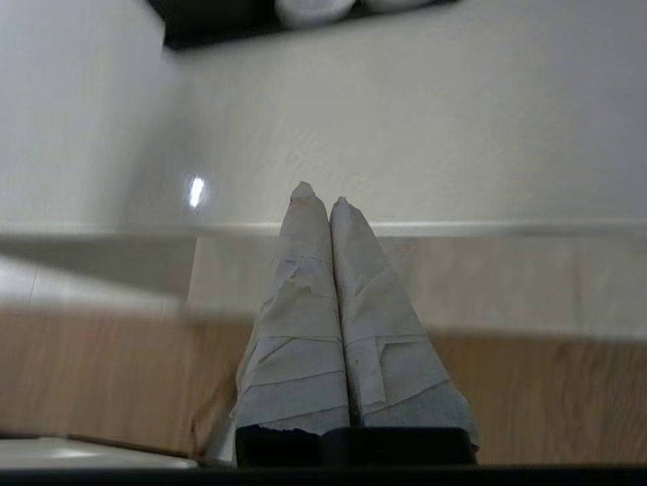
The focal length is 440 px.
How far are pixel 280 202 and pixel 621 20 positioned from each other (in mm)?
342

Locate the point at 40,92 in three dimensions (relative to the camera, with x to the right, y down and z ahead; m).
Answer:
(-0.403, -0.214, 0.585)

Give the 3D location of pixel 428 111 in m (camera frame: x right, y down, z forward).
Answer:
(0.099, -0.125, 0.423)

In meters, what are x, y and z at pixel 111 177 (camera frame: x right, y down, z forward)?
(-0.257, -0.079, 0.506)

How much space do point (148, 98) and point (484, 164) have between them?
39.6 cm

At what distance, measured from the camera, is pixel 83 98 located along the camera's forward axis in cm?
55.5

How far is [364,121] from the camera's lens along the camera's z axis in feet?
1.439

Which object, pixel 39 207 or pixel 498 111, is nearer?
pixel 498 111

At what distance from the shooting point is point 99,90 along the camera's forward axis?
0.551 m

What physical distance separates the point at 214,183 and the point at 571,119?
0.342m

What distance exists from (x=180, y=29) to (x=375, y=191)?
309mm

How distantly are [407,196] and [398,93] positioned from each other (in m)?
0.109

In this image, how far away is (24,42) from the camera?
625 millimetres

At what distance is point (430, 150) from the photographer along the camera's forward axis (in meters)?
0.412

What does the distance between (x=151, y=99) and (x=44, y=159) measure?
0.565 ft

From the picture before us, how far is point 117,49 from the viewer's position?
56.3 centimetres

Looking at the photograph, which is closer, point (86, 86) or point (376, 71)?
point (376, 71)

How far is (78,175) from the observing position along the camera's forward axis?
0.522m

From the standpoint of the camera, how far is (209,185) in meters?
0.467

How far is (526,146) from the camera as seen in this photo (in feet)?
1.279

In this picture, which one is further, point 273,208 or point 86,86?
point 86,86
